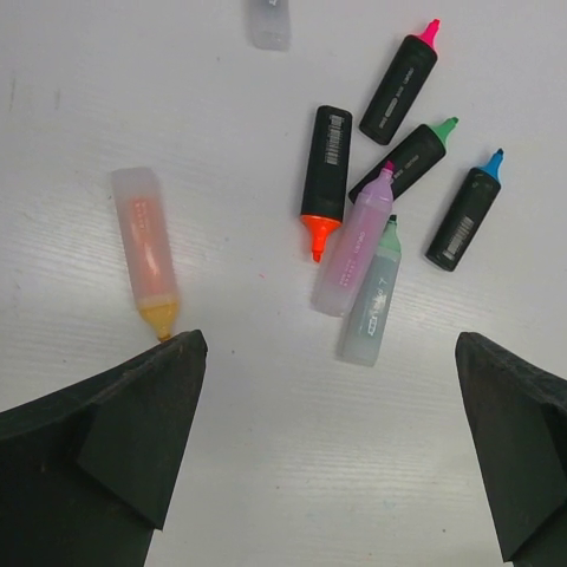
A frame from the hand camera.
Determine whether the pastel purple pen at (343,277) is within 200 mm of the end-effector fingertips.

yes

